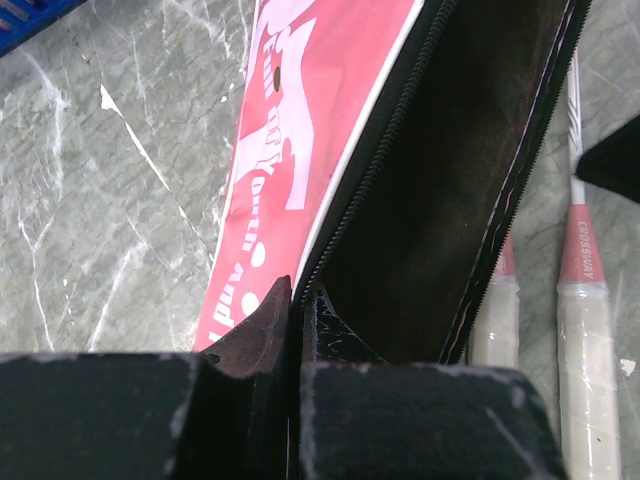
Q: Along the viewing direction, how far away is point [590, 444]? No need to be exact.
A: 8 inches
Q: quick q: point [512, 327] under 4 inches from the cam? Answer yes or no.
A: no
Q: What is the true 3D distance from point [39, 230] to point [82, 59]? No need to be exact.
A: 5 inches
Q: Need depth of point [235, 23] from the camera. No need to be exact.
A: 11 inches
